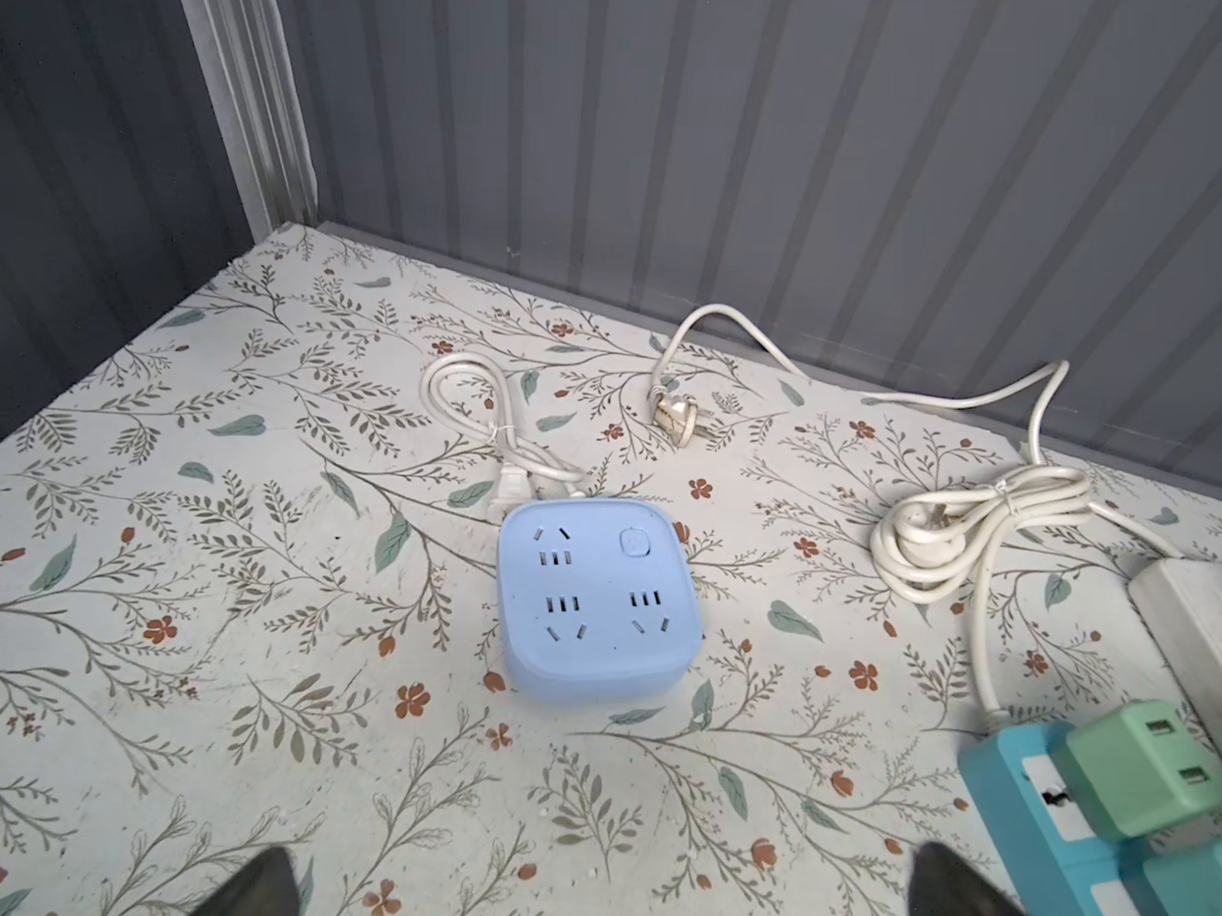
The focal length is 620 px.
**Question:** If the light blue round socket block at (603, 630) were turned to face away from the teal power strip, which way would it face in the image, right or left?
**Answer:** Left

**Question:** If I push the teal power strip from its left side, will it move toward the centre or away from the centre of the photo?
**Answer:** Away from the centre

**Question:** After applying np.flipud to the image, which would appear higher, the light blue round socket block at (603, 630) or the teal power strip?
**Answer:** The teal power strip

